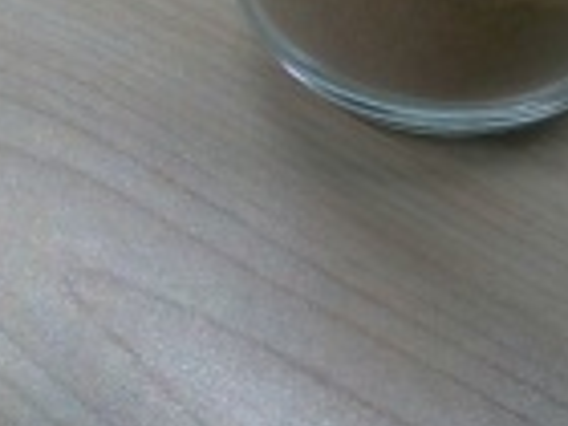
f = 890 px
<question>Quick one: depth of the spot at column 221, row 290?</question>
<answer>The camera is 9.3 cm from the spot at column 221, row 290.</answer>
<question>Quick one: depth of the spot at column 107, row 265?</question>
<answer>The camera is 9.6 cm from the spot at column 107, row 265.</answer>
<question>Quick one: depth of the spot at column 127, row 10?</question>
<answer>The camera is 11.6 cm from the spot at column 127, row 10.</answer>
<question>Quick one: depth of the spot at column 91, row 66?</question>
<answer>The camera is 11.1 cm from the spot at column 91, row 66.</answer>
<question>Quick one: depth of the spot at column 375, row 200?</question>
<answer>The camera is 9.8 cm from the spot at column 375, row 200.</answer>
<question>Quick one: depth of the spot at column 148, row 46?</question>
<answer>The camera is 11.2 cm from the spot at column 148, row 46.</answer>
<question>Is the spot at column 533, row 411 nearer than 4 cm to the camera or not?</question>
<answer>No</answer>
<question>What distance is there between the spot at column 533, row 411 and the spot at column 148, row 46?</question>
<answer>I get 6.4 cm.</answer>
